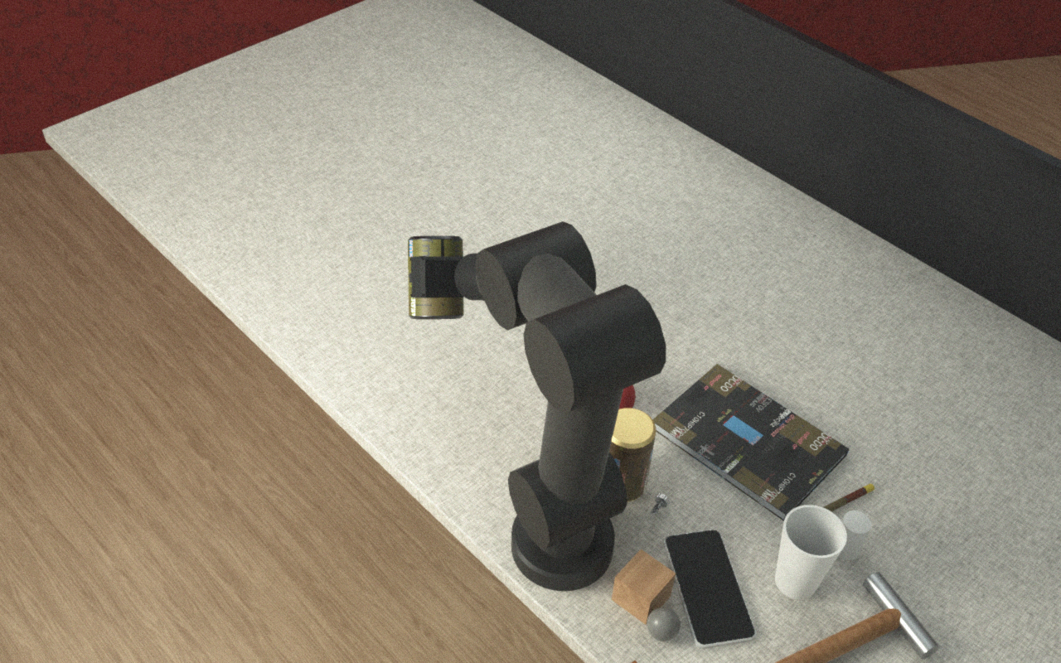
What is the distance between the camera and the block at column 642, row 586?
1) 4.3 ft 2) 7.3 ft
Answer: 1)
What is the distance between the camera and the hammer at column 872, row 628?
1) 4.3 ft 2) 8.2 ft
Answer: 1)
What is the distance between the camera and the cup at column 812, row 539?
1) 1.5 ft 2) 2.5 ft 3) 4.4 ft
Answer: 3)
